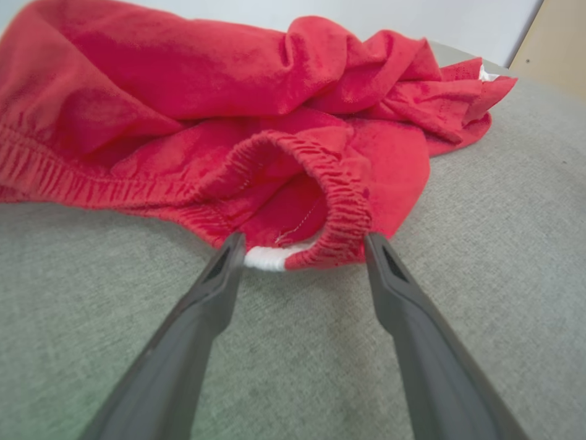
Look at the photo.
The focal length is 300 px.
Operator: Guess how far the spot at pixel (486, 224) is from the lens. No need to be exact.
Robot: Roughly 16 cm from the viewpoint.
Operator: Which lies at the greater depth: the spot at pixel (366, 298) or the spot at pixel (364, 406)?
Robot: My answer is the spot at pixel (366, 298).
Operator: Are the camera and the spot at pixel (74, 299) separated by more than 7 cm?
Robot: yes
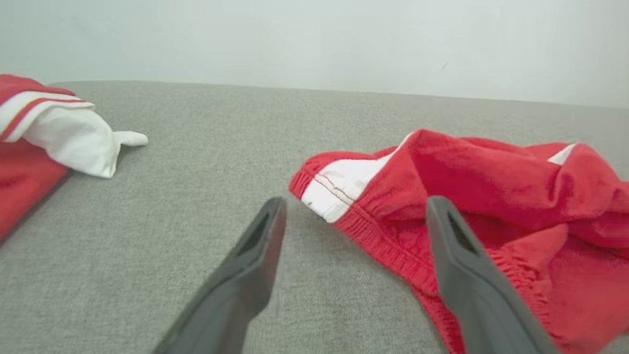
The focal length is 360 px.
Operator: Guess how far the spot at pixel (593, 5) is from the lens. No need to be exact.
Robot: Roughly 56 cm from the viewpoint.
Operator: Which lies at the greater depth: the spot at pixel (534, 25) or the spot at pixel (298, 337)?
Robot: My answer is the spot at pixel (534, 25).
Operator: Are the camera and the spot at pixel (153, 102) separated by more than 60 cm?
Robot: no
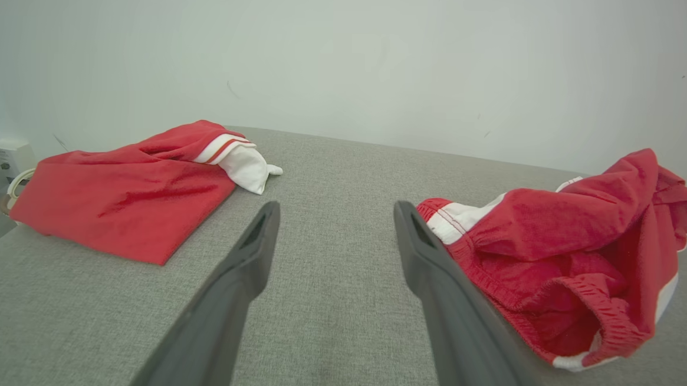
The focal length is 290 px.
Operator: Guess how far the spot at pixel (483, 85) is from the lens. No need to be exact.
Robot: Roughly 57 cm from the viewpoint.
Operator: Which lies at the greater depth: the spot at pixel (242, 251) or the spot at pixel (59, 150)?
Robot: My answer is the spot at pixel (59, 150).
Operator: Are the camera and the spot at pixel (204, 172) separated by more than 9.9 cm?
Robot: yes
